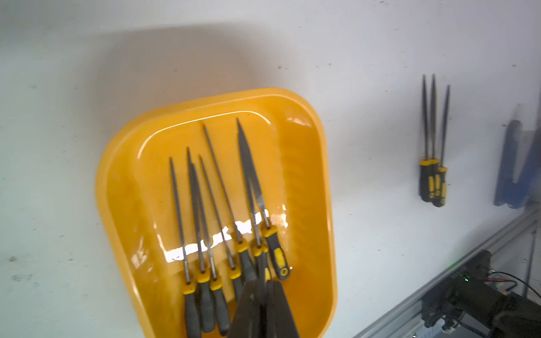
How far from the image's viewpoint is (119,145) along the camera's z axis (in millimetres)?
140

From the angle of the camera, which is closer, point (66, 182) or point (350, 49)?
point (66, 182)

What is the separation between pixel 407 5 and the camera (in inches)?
11.28

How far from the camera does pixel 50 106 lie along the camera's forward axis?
17.1 cm

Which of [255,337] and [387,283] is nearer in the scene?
[255,337]

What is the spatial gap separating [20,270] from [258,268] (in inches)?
7.94

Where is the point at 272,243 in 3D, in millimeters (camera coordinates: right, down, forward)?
(2, 75, 265)

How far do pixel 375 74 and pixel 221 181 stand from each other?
8.67 inches

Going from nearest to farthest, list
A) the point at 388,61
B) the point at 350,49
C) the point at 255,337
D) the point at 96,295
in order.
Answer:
the point at 255,337, the point at 96,295, the point at 350,49, the point at 388,61

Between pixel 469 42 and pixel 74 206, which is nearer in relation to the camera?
pixel 74 206

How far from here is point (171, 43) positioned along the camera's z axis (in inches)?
7.58

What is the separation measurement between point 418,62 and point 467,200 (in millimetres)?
284

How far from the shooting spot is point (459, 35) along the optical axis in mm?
339

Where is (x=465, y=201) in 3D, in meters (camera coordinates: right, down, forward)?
(0.358, 0.054, 0.449)

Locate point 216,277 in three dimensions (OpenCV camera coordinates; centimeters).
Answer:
(-5.5, 10.3, 24.9)

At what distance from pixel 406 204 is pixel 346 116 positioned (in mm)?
185

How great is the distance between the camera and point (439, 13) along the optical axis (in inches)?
12.32

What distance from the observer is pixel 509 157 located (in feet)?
1.52

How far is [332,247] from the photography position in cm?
23.4

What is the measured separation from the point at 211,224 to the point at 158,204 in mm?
54

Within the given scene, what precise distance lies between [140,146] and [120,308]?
5.76 inches

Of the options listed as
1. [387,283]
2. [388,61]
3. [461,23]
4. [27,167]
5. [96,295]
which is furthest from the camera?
[387,283]

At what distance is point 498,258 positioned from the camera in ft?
1.84
